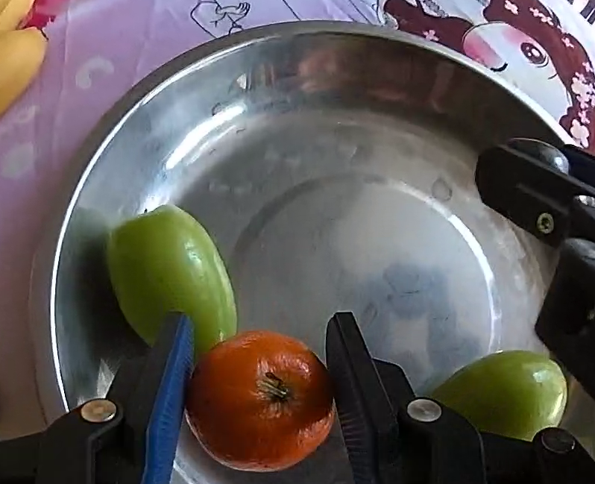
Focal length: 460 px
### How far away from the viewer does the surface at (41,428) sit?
~13.0 cm

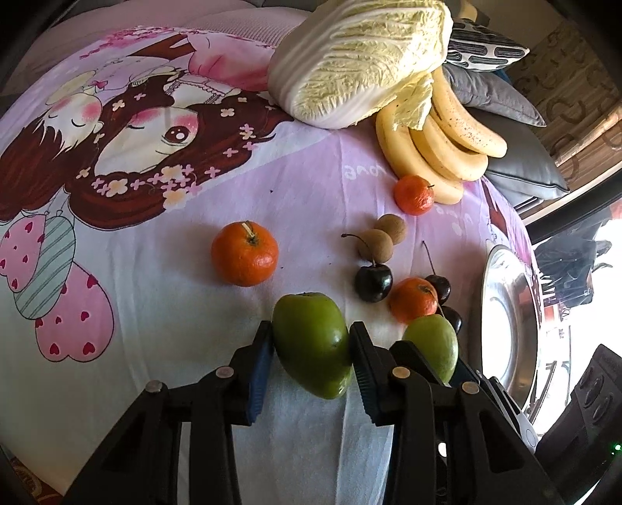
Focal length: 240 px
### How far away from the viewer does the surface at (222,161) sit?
~15.4 cm

